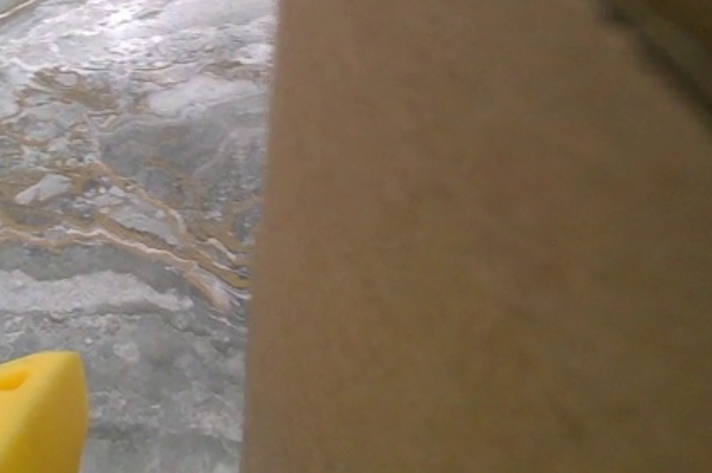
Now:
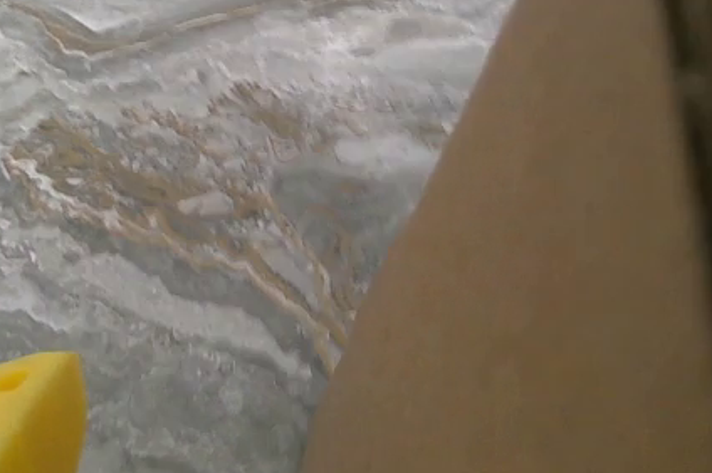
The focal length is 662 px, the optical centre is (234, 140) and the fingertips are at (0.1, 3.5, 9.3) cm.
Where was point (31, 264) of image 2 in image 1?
out of view
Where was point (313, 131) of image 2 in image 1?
[124, 96]
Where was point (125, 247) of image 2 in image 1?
out of view
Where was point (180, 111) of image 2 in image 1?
out of view
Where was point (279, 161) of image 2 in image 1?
[101, 131]
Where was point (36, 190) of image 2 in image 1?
out of view
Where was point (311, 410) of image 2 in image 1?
[203, 333]
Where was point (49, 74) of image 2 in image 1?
out of view
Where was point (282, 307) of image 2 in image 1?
[148, 256]
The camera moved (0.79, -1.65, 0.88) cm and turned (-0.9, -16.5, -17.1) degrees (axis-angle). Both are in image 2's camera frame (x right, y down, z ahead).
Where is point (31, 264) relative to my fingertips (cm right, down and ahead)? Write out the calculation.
Match in image 1: out of view, so can't triangulate
Depth ≈ 18.7 cm
Right of the camera = (x - centre x) × depth / focal length = (31 - 234) × 18.7 / 662 = -5.7 cm
Down from the camera = (y - centre y) × depth / focal length = (264 - 140) × 18.7 / 662 = 3.5 cm
From the fingertips = (right, down, depth) - fingertips = (-5.7, 3.5, 18.7) - (0.1, 3.5, 9.3) = (-5.8, 0.0, 9.4) cm
Between the fingers? no
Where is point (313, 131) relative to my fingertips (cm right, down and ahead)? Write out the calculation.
Match in image 1: (124, 96)
Lens distortion: small
With the camera's turn undone = (124, 96) rotated by (0.9, 16.5, 17.1) degrees = (333, 84)
Shift in y = 84 - 131 = -47 px
Pixels from centre = 84 - 140 = -56 px
Depth = (focal length × move down - pixels from centre × move ahead) / shift = (662 × (-1.65) - (-56) × 0.88) / (-47) = (-1092.3 - (-49.28)) / (-47) = -1043.02 / (-47) = 22.2 cm
Right of the camera = (x - centre x) × depth / focal length = (313 - 234) × 22.2 / 662 = 2.6 cm
Down from the camera = (y - centre y) × depth / focal length = (131 - 140) × 22.2 / 662 = -0.3 cm
From the fingertips = (right, down, depth) - fingertips = (2.6, -0.3, 22.2) - (0.1, 3.5, 9.3) = (2.5, -3.8, 12.9) cm
Between the fingers? no
